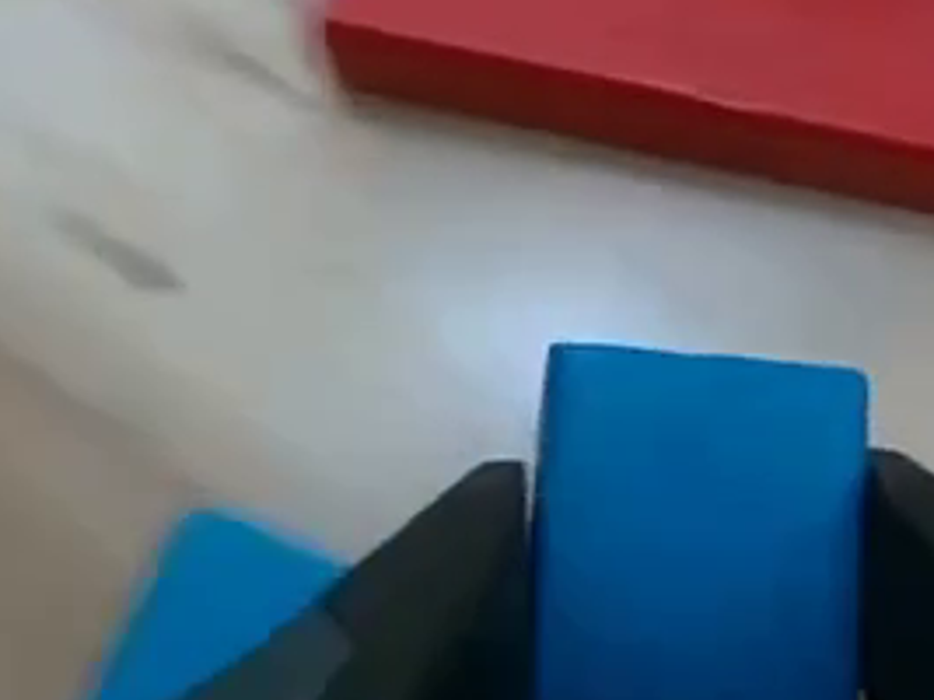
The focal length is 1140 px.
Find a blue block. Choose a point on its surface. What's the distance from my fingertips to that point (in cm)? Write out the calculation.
Where the fingertips would meet: at (678, 510), depth ~ 10.9 cm
Blue block: at (701, 481), depth ~ 9.4 cm
Forward = object depth - fingertip depth = 9.4 - 10.9 = -1.5 cm
Right of the fingertips ~ 0.0 cm
Down from the fingertips ~ -0.5 cm
Distance = sqrt(forward**2 + right**2 + down**2) = sqrt((-1.5)**2 + 0.0**2 + (-0.5)**2) = 1.6 cm
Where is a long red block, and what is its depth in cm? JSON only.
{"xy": [645, 8], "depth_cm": 12.2}
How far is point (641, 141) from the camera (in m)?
0.130
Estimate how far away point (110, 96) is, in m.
0.133
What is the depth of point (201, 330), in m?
0.126
